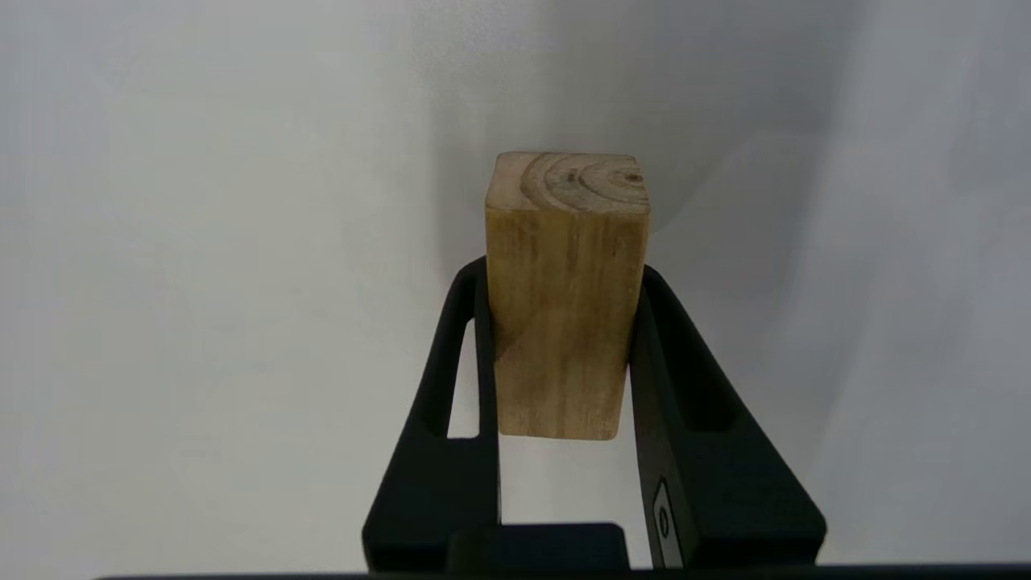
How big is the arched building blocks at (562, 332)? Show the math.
Actual span ≈ 6.5 cm
Endpoints: (558, 438), (569, 153)
Span in the image = √((569 − 558)² + (438 − 153)²) = 285 px
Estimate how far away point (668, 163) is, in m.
0.117
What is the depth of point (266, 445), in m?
0.186
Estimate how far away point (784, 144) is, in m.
0.113
